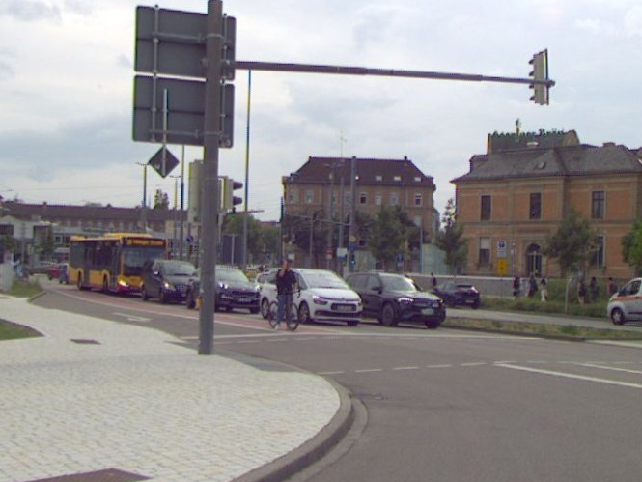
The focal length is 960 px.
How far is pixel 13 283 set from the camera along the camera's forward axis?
46.1 meters

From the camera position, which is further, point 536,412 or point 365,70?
point 365,70

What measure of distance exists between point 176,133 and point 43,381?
21.6ft

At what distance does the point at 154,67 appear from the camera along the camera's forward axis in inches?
674

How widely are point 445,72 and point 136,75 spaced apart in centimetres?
646

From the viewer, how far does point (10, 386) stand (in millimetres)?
11308

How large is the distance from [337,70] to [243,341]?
230 inches

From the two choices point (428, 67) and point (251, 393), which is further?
point (428, 67)

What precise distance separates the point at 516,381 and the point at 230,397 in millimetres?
4760

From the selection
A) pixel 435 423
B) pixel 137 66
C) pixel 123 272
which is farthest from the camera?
pixel 123 272

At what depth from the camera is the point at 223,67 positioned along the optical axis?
1776 centimetres

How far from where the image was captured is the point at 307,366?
1540 cm

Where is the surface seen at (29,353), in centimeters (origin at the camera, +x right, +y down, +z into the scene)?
(-475, 175, 1529)

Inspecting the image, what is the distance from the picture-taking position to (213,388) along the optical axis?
1147cm

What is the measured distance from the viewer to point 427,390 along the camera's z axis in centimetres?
1246

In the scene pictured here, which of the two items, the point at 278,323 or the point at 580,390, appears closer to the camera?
the point at 580,390

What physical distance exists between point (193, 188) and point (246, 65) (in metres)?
2.38

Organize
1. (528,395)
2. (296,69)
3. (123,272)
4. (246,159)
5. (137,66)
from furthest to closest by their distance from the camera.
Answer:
1. (246,159)
2. (123,272)
3. (296,69)
4. (137,66)
5. (528,395)

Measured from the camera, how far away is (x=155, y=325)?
24.5 meters

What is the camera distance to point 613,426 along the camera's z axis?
31.8ft

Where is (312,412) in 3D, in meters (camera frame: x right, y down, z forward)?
(-0.10, 1.66, 9.63)

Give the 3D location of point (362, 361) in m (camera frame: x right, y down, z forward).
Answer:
(0.67, 1.95, 16.08)

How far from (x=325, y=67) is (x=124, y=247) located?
96.9ft
